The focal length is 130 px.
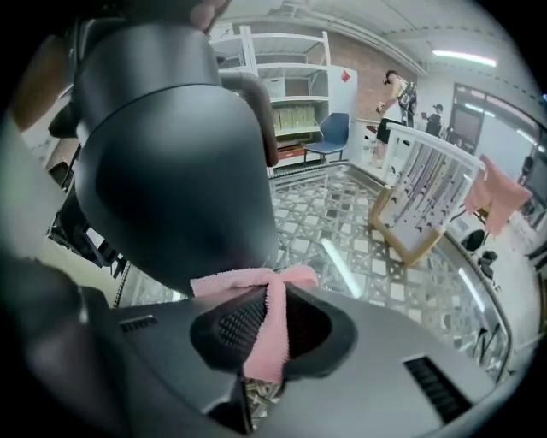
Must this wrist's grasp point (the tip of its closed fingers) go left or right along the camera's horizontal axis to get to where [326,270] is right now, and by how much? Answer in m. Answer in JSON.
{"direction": "right", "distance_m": 0.071}

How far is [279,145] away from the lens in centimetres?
207.9

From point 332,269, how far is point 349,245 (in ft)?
0.161

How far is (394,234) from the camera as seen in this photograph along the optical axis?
14.9cm

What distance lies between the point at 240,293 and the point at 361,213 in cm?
23.9

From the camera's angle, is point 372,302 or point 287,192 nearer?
point 372,302

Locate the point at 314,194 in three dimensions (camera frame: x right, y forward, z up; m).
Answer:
(0.084, 0.279, 0.056)

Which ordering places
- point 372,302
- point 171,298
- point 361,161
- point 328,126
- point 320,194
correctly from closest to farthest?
point 372,302 < point 171,298 < point 320,194 < point 328,126 < point 361,161

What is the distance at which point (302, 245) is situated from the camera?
18.9 cm

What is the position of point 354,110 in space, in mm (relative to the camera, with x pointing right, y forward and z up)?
(1186, 1442, 1662)

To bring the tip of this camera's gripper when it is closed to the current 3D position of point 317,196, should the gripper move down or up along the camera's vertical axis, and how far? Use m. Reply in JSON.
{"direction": "up", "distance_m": 0.104}

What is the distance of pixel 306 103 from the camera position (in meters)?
1.487

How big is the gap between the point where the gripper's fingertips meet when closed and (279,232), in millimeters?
113

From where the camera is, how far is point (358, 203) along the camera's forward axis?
0.239 metres

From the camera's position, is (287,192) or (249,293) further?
(287,192)

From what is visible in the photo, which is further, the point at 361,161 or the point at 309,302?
the point at 361,161

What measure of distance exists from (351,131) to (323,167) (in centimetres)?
238.9

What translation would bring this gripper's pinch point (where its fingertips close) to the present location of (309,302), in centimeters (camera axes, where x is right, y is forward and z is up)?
(2.8, -3.5, 0.1)

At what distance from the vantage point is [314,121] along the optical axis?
1695 mm

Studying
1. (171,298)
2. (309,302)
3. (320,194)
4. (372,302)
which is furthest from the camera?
(320,194)

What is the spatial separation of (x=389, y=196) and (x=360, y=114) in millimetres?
3336

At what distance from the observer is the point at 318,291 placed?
0.077 meters

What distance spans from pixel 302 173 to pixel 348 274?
0.285 m

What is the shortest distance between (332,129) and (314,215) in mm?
1698

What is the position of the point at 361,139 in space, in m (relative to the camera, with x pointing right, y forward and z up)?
(1.600, 1.934, 1.496)

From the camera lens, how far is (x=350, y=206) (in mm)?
236

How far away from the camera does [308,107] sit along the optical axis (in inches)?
59.53
